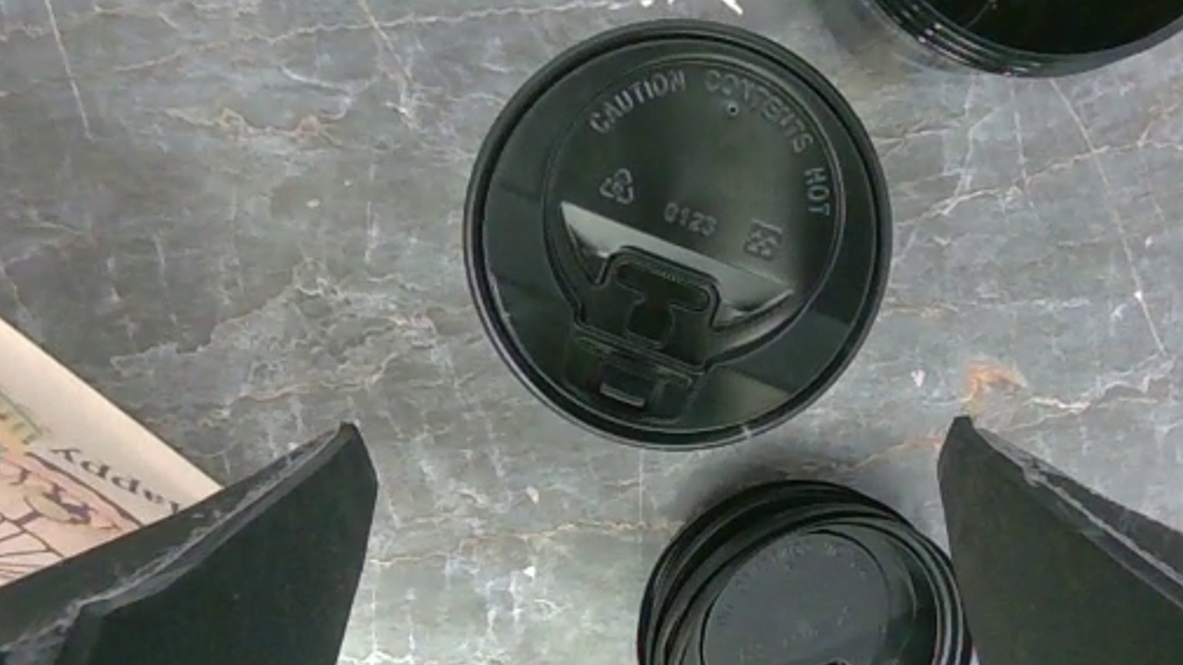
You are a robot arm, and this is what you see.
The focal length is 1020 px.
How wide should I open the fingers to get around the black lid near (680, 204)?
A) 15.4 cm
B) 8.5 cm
B
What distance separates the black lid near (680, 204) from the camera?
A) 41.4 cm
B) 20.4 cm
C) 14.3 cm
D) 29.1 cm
B
